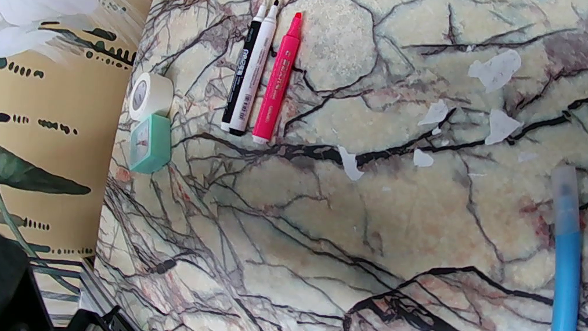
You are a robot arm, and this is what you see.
Query: From the wrist camera's view, which side of the tape roll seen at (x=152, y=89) faces away from the gripper: right or left?
Result: Left
Query: To push the tape roll aside, should the gripper travel along the right or left part of the frame?
Result: Left
